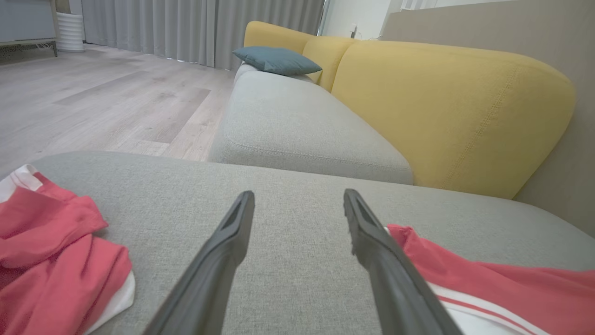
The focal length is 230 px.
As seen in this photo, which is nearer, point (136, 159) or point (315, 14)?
point (136, 159)

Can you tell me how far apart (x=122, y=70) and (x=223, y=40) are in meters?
1.506

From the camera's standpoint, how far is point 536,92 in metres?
0.493

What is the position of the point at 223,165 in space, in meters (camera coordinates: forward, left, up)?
(0.371, 0.120, 0.020)

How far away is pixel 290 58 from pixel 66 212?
161.8cm

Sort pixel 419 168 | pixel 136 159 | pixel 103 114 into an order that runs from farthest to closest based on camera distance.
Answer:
pixel 103 114 > pixel 419 168 > pixel 136 159

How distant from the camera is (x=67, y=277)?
132 mm

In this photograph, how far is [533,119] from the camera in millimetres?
520

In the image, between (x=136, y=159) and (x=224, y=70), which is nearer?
(x=136, y=159)

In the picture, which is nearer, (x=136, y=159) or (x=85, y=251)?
(x=85, y=251)

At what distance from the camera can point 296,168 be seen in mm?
542

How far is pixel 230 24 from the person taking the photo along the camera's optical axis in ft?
9.926

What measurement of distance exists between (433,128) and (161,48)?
11.960 feet

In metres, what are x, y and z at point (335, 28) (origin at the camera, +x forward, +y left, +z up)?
(2.507, -0.430, 1.666)

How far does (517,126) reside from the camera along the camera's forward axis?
1.721 ft

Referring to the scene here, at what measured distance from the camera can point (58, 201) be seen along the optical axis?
18.3 centimetres

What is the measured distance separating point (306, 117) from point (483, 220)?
49.3cm

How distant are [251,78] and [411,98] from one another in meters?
0.754

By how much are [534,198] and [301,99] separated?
0.821 m

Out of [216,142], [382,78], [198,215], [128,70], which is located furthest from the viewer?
[128,70]

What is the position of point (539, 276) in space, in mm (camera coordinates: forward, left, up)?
(231, -264, -107)

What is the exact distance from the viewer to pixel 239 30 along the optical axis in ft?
10.098

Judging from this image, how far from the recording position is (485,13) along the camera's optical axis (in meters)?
0.851
